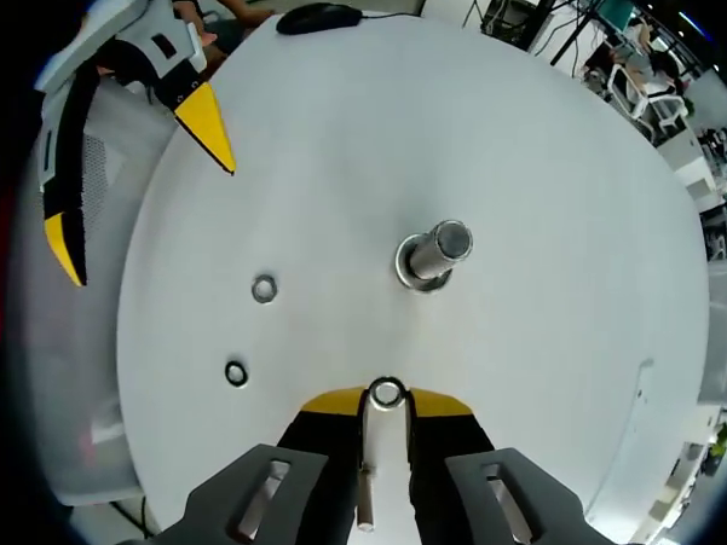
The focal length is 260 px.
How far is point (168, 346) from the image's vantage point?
0.153 metres

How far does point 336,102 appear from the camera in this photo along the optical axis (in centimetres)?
18.5

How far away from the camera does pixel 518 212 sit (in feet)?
0.563

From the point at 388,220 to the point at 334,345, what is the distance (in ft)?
0.289

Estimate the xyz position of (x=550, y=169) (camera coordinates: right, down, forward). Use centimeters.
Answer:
(17.4, -9.8, 18.0)

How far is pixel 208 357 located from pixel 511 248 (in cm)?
23.3

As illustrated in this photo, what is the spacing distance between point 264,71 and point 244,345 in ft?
0.872

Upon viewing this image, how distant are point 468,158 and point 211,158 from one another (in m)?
0.214

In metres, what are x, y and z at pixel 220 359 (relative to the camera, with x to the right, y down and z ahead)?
(-0.100, 0.060, 0.152)

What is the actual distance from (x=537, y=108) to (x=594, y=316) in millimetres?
229

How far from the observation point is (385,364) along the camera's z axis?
0.154 metres

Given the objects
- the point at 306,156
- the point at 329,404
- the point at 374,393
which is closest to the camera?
the point at 329,404

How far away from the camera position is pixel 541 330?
15.7cm

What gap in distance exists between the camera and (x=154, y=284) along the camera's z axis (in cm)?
16.0

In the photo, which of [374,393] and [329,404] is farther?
[374,393]

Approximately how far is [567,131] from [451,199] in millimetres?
206

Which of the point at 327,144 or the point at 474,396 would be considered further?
the point at 327,144

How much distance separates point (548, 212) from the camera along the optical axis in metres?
0.172

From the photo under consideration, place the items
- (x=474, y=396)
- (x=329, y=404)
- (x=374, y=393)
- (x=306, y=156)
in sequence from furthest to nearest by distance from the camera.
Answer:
(x=306, y=156) > (x=474, y=396) > (x=374, y=393) > (x=329, y=404)

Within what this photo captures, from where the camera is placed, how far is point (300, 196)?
0.560 feet

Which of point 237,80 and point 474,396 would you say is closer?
point 474,396

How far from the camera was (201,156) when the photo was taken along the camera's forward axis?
0.178 m

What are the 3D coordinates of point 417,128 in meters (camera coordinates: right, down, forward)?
(0.043, -0.117, 0.181)
